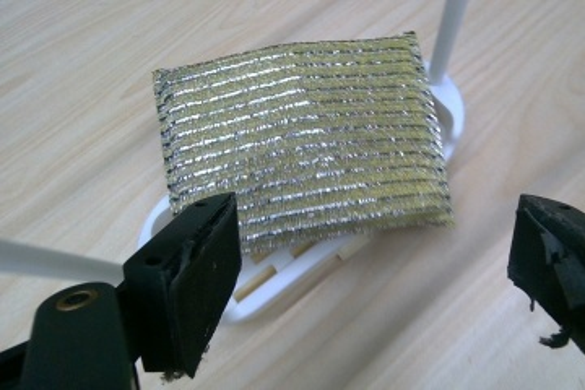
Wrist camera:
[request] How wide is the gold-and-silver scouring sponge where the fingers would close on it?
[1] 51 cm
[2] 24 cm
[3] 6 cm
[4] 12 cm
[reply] 4
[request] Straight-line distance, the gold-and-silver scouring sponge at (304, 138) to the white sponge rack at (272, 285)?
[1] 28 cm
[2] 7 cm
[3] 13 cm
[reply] 2
